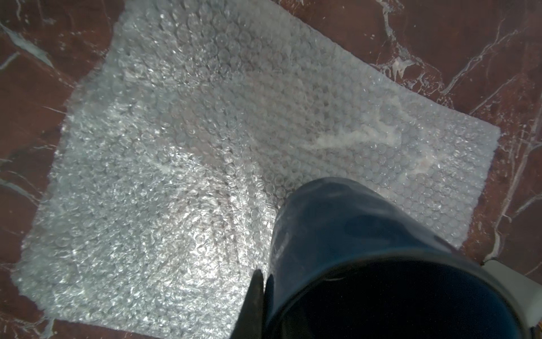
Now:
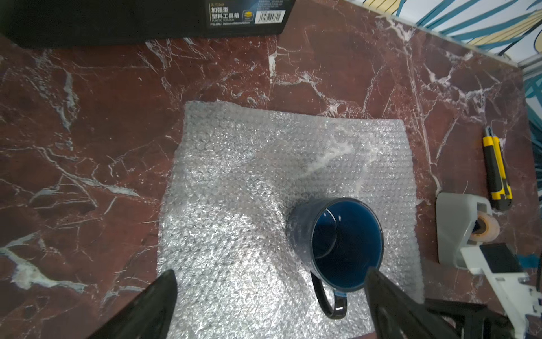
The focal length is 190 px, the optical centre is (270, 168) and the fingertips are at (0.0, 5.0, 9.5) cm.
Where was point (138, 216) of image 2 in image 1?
[45, 97]
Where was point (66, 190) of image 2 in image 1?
out of view
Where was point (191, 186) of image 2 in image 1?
[125, 80]
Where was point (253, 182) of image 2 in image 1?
[228, 120]
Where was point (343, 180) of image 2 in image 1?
[363, 179]
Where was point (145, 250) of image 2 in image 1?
[44, 147]
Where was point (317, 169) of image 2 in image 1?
[331, 147]
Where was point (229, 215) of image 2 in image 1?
[172, 150]
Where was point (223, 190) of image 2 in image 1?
[175, 110]
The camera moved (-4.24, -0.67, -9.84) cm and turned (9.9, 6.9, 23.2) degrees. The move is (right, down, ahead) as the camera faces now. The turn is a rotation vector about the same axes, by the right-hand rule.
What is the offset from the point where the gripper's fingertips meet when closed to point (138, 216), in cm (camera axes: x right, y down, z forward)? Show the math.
In image 1: (45, 97)
Lens distortion: small
Without the rotation = (45, 97) rotated by (-9.9, -6.9, -23.2) degrees = (-22, 236)
Shift in x = -22 - 138 = -160 px
Pixels from centre = -22 - 270 = -292 px
Depth = (focal length · move right - pixels from centre · move ahead) / shift = (190 · (-4.24) - (-292) · (-9.84)) / (-160) = (-805.6 - 2873.28) / (-160) = -3678.88 / (-160) = 23.0 cm
Right of the camera ≈ -15.9 cm
Down from the camera ≈ 5.4 cm
Offset = (right, down, depth) - fingertips = (-15.9, 5.4, 23.0) - (0.0, 5.0, 9.5) = (-15.9, 0.4, 13.5) cm
Is that point where the fingertips would close? no
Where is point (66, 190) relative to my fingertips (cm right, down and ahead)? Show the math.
In image 1: out of view, so can't triangulate
Estimated depth ≈ 21.4 cm
Right of the camera ≈ -23.0 cm
Down from the camera ≈ 2.3 cm
Offset = (right, down, depth) - fingertips = (-23.0, 2.3, 21.4) - (0.0, 5.0, 9.5) = (-23.0, -2.7, 11.9) cm
Is that point where the fingertips would close? no
